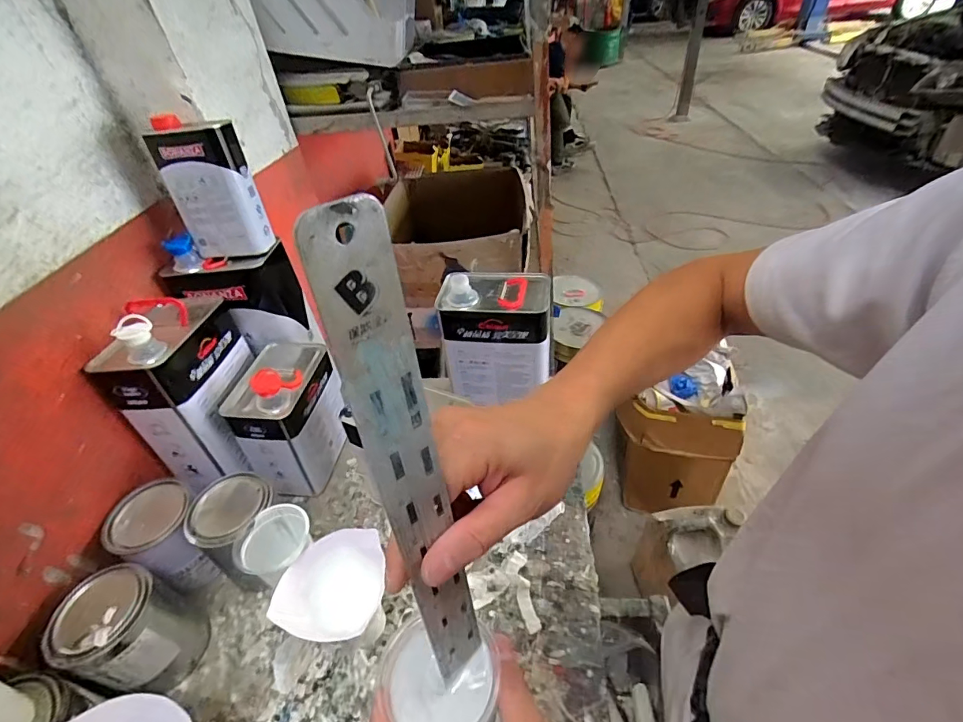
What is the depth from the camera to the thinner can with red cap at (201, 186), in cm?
67.6
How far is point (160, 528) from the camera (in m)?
0.582
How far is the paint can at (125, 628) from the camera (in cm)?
54.6
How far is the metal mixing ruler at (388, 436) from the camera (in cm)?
20.8
